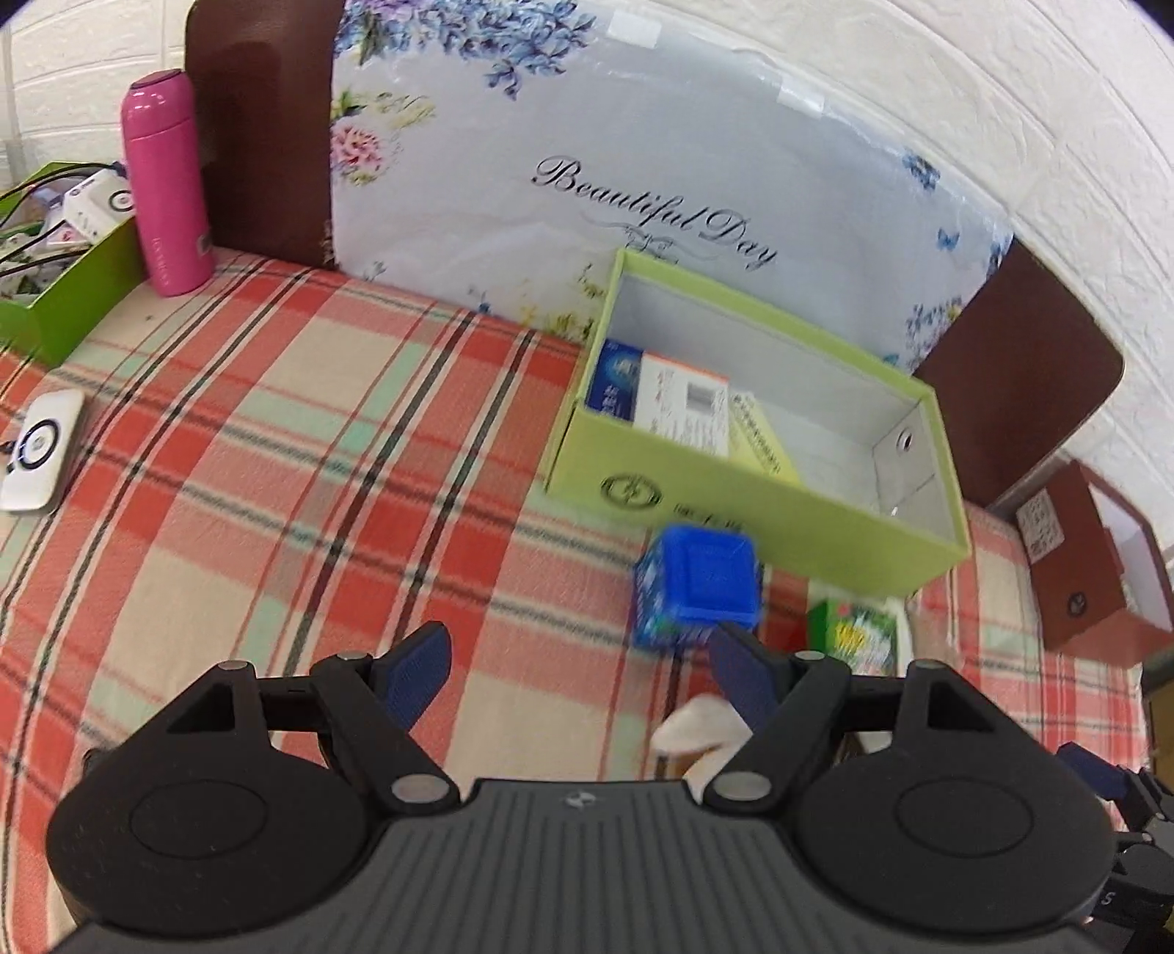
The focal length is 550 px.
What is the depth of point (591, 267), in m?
0.369
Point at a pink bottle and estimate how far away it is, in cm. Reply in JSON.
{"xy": [166, 185], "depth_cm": 27.2}
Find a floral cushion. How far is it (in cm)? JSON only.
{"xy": [587, 162], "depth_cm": 30.3}
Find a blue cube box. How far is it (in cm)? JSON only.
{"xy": [696, 583], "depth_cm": 26.8}
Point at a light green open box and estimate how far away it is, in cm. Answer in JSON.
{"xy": [742, 499], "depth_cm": 29.5}
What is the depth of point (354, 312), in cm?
37.7
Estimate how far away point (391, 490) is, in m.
0.308
